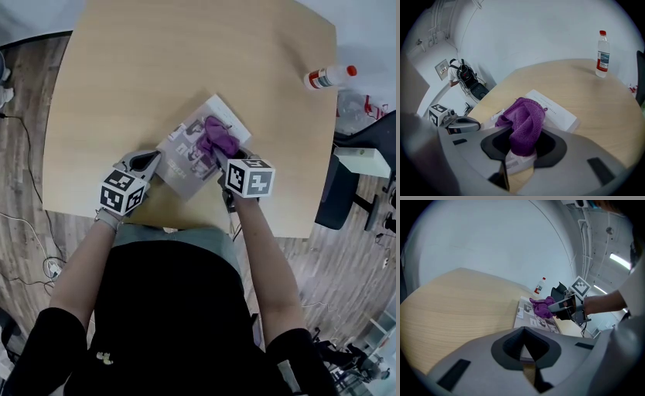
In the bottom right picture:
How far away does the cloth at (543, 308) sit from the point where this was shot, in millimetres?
Roughly 197 mm.
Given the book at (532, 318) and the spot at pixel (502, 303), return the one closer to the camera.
The book at (532, 318).
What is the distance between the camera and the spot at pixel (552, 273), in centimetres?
Roughly 133.7 cm.
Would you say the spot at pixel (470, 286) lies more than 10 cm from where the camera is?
Yes.
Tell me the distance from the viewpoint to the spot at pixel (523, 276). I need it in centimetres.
Roughly 97.0 cm.
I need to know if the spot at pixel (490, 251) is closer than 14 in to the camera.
No.
